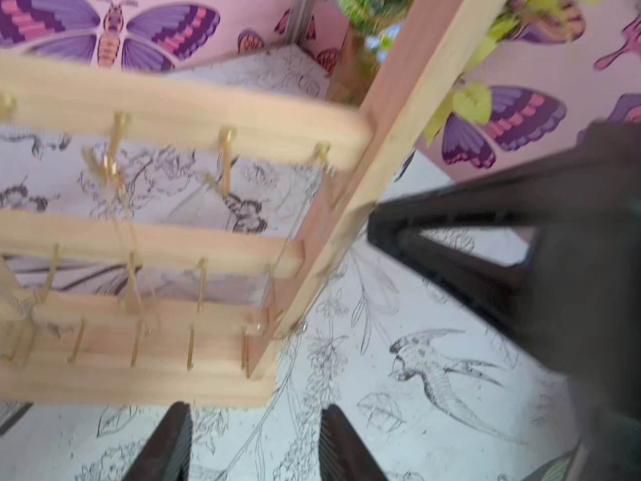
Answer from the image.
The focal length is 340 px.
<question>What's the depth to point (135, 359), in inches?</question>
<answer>10.9 inches</answer>
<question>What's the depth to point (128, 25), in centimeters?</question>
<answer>46.6 centimeters</answer>
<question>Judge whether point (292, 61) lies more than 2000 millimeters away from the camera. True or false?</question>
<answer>False</answer>
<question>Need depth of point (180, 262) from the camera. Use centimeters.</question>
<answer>18.6 centimeters</answer>
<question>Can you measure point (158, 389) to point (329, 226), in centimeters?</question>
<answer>22.5 centimeters</answer>
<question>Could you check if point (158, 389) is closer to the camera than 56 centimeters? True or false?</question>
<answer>True</answer>
